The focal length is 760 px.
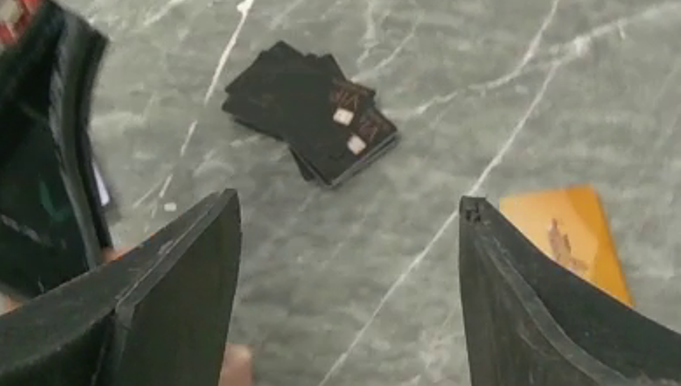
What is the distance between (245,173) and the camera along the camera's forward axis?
47.1 centimetres

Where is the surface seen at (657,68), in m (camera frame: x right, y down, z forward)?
(0.206, -0.080, 0.478)

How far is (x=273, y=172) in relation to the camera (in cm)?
46.9

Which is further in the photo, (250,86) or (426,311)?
(250,86)

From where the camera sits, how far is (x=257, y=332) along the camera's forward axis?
1.384 feet

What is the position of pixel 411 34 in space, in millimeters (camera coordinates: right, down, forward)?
(49, -109, 511)

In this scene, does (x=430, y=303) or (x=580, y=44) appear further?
(x=580, y=44)

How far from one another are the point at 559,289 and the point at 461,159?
1.209 ft

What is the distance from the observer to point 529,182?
44.8 centimetres

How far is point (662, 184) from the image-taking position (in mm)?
440

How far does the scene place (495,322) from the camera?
103 millimetres

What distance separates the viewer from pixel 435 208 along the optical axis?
17.59 inches

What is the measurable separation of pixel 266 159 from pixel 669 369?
41.4 centimetres

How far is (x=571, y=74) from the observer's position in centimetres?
48.2

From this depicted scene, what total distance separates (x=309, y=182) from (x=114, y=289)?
1.198ft

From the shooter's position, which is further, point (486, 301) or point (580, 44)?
point (580, 44)

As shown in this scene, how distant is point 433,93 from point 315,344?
0.580 feet

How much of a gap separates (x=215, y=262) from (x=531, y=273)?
0.053m

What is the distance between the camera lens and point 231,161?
0.475 meters

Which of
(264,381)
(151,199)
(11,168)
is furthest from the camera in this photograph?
(151,199)

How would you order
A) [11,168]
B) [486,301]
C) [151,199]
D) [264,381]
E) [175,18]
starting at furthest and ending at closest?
[175,18] > [151,199] > [264,381] > [11,168] > [486,301]

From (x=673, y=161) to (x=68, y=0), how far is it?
431mm

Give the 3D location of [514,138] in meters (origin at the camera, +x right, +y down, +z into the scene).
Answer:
(0.108, -0.034, 0.463)
